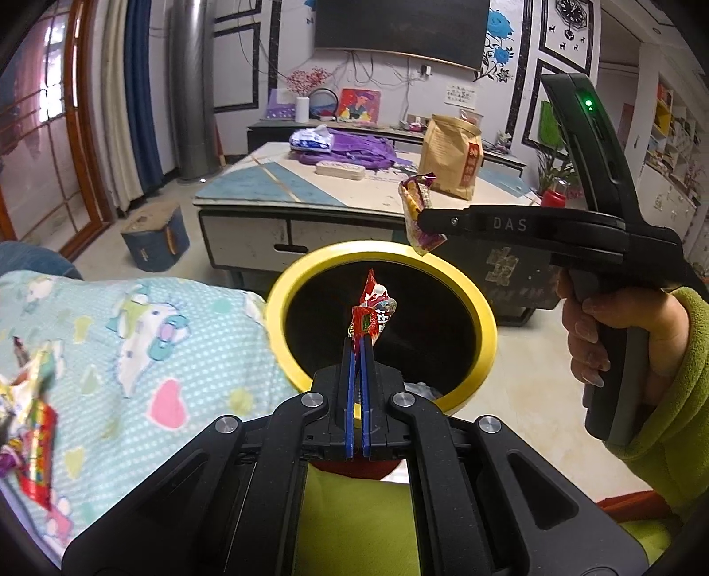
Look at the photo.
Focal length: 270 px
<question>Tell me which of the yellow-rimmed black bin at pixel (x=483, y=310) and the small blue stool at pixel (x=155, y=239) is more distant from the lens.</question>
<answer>the small blue stool</answer>
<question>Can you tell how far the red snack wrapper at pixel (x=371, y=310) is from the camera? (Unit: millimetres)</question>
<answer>about 127 millimetres</answer>
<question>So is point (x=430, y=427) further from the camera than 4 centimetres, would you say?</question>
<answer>yes</answer>
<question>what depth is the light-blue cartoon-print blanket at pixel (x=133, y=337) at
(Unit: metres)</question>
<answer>about 0.172 metres</answer>
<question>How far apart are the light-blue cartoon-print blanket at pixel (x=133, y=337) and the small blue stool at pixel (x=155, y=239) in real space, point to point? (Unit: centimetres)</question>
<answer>about 106.5 centimetres</answer>
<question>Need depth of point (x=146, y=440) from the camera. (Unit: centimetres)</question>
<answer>about 11.2 centimetres</answer>
